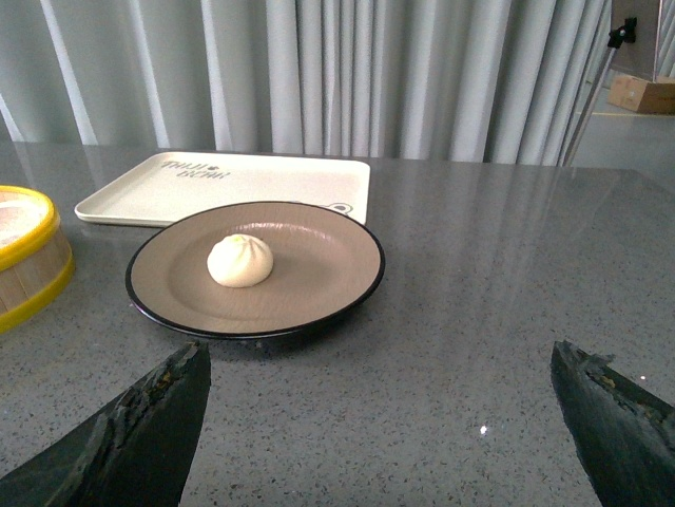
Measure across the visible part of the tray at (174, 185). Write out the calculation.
True size ≈ 38.6 cm
Opposite edges: (100, 189), (367, 189)
Apparent size = 367 − 100 = 267 px
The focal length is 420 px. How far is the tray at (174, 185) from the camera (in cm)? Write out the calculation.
Distance = focal length × true size / apparent size = 420 × 38.6 / 267 = 60.7 cm
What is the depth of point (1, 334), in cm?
35.5
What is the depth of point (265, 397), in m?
0.299
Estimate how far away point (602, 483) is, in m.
0.083
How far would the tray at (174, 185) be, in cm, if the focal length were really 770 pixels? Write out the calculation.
Distance = focal length × true size / apparent size = 770 × 38.6 / 267 = 111.3 cm
